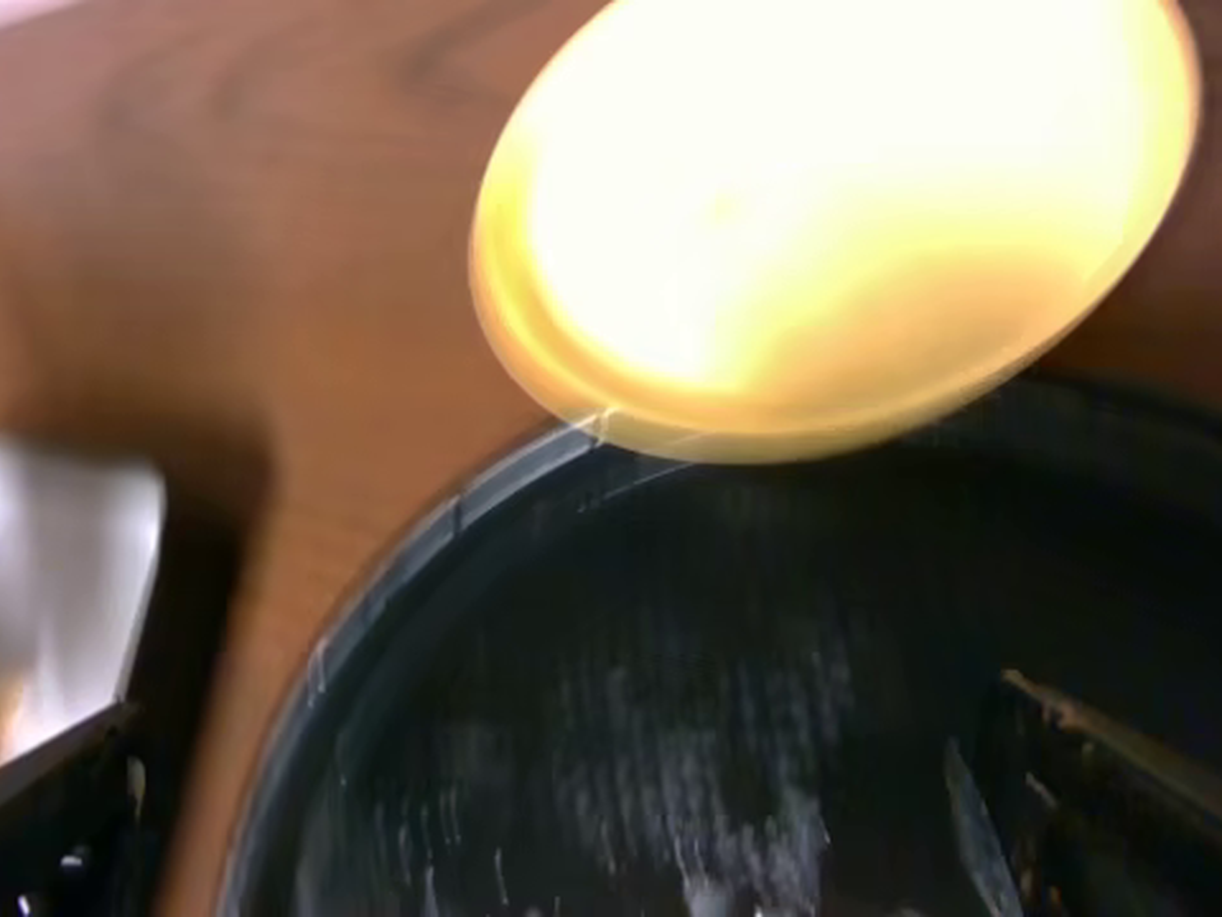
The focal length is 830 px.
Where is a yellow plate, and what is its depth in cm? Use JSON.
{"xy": [836, 207], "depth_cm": 24.4}
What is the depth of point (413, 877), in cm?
25.0
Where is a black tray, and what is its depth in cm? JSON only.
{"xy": [581, 666], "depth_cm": 24.4}
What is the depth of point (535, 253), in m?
0.263
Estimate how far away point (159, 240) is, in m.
0.382
